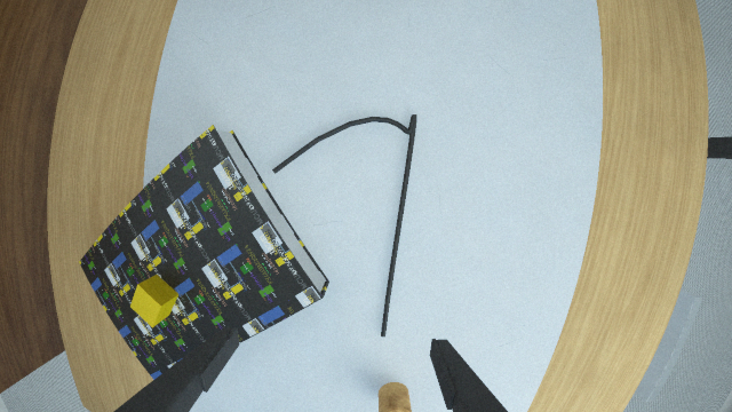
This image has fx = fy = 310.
1. Compute the x-y correction (end-effector frame, no approach) needed to point the gripper at the book at (203, 254). Give it in cm. Positive means right and down.
-9.7, -2.5
2. To line the tool tip up with the cylinder at (394, 398), do you move up or down in the image?
down
3. You're looking through the wrist camera. How would you move to aim straight at the surface at (627, 210) in cm? Positive means right and down.
+25.7, -5.2
4. Distance between end-effector fingertips and the surface at (144, 47) in cm?
29.1
5. Relative distance to fingertips: is the block at (153, 300) or the surface at (334, 40) closer?
block at (153, 300)
